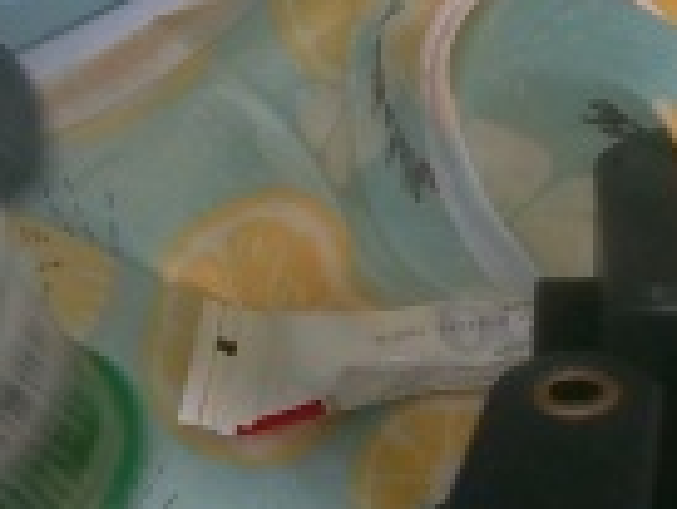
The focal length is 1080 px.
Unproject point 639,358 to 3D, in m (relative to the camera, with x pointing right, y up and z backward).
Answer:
(0.022, -0.008, -0.079)

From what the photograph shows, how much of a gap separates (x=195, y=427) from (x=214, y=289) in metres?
0.028

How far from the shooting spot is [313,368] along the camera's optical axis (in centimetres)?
22.3

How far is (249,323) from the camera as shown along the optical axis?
0.231 metres

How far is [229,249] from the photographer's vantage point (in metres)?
0.229

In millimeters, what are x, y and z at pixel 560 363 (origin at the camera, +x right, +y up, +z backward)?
(16, -8, -74)

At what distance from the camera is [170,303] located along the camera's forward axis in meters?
0.236

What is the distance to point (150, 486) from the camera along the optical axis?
0.750 ft

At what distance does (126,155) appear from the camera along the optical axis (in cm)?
24.0

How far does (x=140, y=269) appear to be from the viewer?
240mm

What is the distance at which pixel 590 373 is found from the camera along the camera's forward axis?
0.072 meters

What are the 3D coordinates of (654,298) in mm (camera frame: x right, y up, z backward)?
(24, -4, -80)

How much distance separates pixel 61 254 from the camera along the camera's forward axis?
0.251 metres
